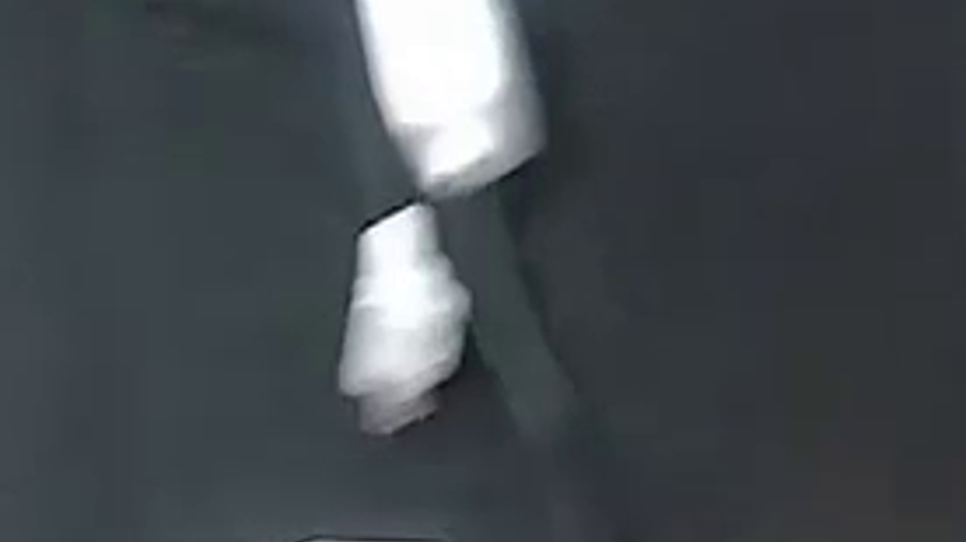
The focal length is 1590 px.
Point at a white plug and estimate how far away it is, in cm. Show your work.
Position in the image: (446, 57)
Opposite edges: (372, 87), (521, 37)
Span in pixels = sqrt((521 - 372)**2 + (87 - 37)**2) = 157 px
True span ~ 3.6 cm
Distance from the camera = focal length * true span / span in pixels = 1590 * 3.6 / 157 = 36.5 cm
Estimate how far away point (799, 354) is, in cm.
29.2
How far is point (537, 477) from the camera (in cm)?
29.5
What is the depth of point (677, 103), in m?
0.333
